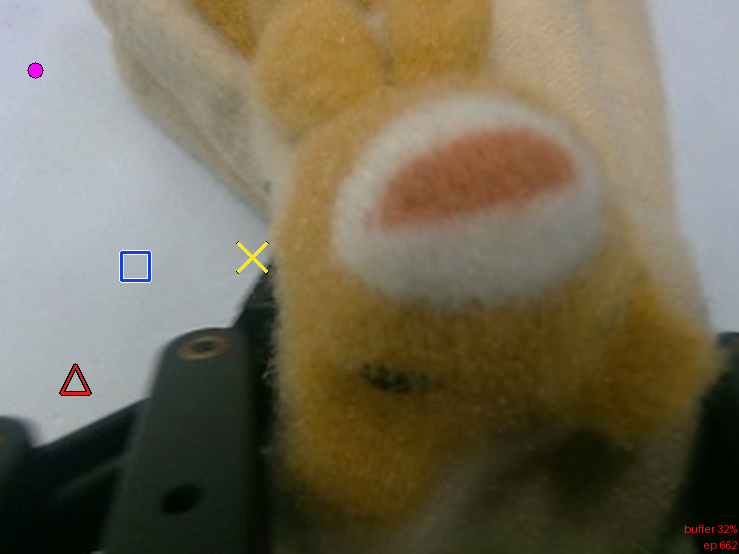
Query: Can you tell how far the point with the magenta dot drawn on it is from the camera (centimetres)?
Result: Around 12.9cm
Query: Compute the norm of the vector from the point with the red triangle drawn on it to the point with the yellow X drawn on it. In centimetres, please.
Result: Around 4.6cm
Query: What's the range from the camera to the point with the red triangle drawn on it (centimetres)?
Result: Around 11.4cm
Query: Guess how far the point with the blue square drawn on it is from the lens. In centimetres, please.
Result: Around 11.8cm
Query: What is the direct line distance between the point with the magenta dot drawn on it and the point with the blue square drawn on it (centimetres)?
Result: Around 5.7cm
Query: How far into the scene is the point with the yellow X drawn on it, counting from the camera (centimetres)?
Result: Around 11.5cm
